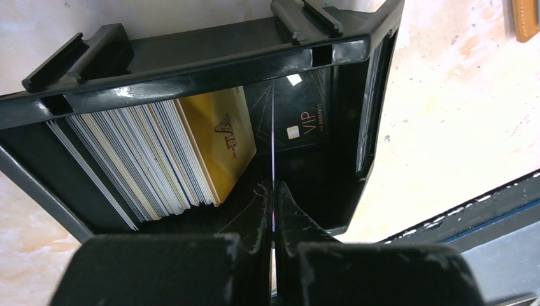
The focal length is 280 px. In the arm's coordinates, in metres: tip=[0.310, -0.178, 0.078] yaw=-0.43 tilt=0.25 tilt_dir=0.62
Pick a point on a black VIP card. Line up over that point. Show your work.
Black VIP card: pixel (302, 88)
Spot straight below the gripper: (263, 126)
Gap right in the picture ≈ 0.026 m
Gap up in the picture ≈ 0.029 m
Picture right, in the arm's axes = (cos(yaw), sin(yaw)) = (cos(-0.43), sin(-0.43)) = (0.909, -0.417)
Picture up, in the arm's axes = (-sin(yaw), cos(yaw)) = (0.417, 0.909)
Move = gap right * picture right + gap up * picture up = 0.026 * (0.909, -0.417) + 0.029 * (0.417, 0.909) = (0.036, 0.016) m
Target = tip + move = (0.310, -0.178) + (0.036, 0.016) = (0.346, -0.162) m
Distance to move = sqrt(0.036^2 + 0.016^2) = 0.039 m
Lined up to begin with (within 0.02 m)? 0.039 >= 0.02, so no
